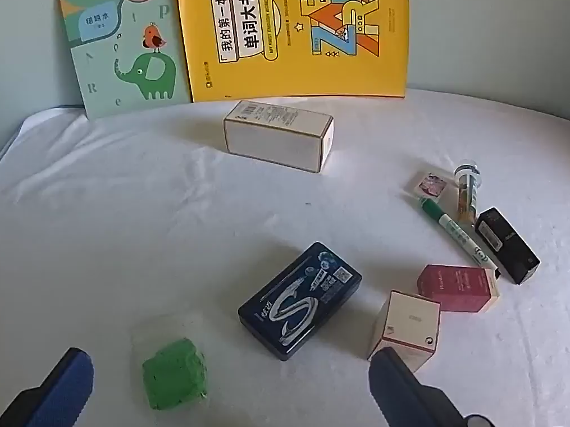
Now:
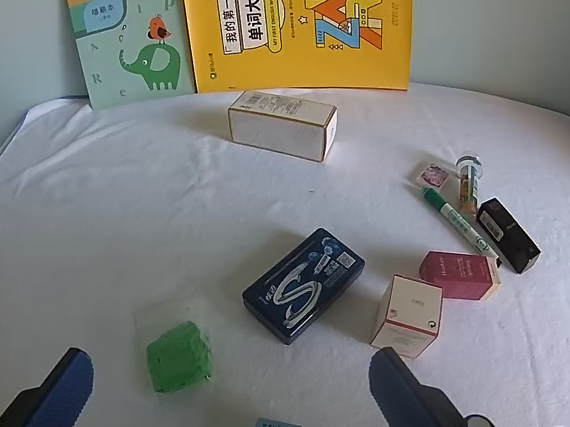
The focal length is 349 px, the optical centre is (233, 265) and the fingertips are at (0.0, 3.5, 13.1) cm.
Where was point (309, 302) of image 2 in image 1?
[305, 318]
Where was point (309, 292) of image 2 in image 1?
[305, 308]
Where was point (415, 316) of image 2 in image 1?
[412, 333]
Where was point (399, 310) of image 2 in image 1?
[396, 326]
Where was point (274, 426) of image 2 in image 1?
out of view
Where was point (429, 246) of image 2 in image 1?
[427, 259]
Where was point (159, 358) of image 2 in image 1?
[155, 375]
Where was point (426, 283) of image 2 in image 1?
[424, 298]
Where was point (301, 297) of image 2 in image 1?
[297, 313]
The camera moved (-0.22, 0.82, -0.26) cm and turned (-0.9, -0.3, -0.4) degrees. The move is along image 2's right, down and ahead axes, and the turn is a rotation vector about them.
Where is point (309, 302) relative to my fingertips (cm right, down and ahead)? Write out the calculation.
Same point in image 1: (305, 318)
Lens distortion: too large to triangulate
Estimated depth ≈ 26.3 cm
Right of the camera = (x - centre x) × depth / focal length = (309 - 233) × 26.3 / 349 = 5.7 cm
Down from the camera = (y - centre y) × depth / focal length = (302 - 265) × 26.3 / 349 = 2.8 cm
From the fingertips = (right, down, depth) - fingertips = (5.7, 2.8, 26.3) - (0.0, 3.5, 13.1) = (5.7, -0.7, 13.2) cm
Between the fingers? no
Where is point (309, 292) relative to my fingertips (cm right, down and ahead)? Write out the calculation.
Same point in image 1: (305, 308)
Lens distortion: too large to triangulate
Estimated depth ≈ 26.8 cm
Right of the camera = (x - centre x) × depth / focal length = (309 - 233) × 26.8 / 349 = 5.8 cm
Down from the camera = (y - centre y) × depth / focal length = (292 - 265) × 26.8 / 349 = 2.1 cm
From the fingertips = (right, down, depth) - fingertips = (5.8, 2.1, 26.8) - (0.0, 3.5, 13.1) = (5.8, -1.4, 13.7) cm
Between the fingers? no
